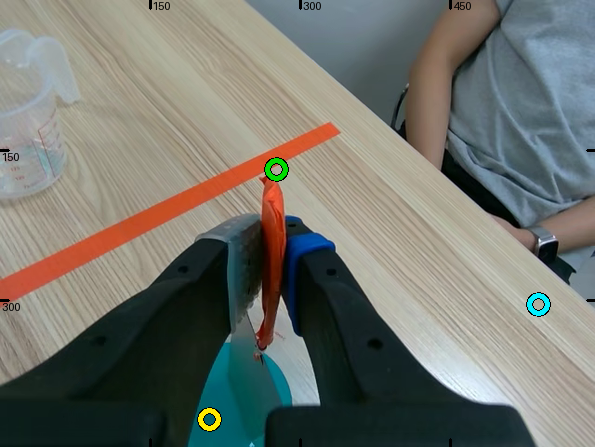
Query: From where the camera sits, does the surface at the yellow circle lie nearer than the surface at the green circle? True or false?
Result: true
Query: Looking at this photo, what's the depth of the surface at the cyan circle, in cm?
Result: 34.7cm
